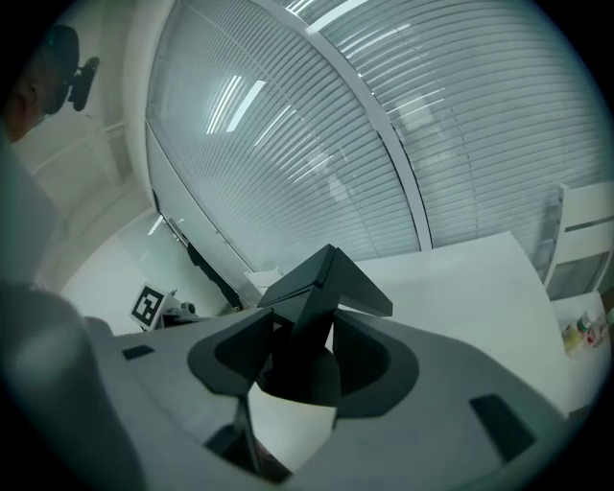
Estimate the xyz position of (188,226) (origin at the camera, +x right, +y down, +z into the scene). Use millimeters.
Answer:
(-1248, -170, 1265)

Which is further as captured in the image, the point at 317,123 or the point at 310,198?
the point at 310,198

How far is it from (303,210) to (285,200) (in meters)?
0.082

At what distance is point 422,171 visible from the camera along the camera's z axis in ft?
0.928

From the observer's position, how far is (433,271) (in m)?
0.301

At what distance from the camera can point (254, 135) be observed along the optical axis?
0.420 meters

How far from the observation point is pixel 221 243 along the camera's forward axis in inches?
41.11

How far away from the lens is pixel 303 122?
1.111 feet

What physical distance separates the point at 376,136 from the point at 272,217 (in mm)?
491

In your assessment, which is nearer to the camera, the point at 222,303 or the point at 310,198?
the point at 310,198

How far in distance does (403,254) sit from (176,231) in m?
3.183

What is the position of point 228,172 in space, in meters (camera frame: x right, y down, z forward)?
(-0.359, -0.323, 0.575)

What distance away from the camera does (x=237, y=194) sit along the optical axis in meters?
0.640

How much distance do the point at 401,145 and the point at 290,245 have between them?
0.573 m

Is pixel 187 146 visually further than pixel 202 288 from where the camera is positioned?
No

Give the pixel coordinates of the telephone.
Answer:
(321, 287)

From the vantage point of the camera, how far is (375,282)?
0.396 meters

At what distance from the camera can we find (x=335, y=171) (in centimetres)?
39.4
